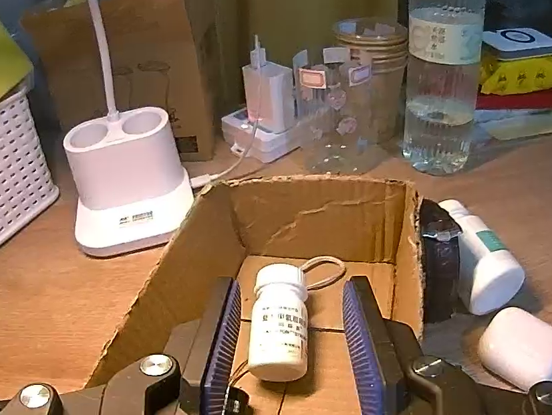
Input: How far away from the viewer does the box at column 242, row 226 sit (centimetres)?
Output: 27 cm
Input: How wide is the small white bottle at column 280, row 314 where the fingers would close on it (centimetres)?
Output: 3 cm
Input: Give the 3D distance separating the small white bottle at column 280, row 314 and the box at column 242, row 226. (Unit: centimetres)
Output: 8 cm
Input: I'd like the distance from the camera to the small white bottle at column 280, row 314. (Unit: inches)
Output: 8 in
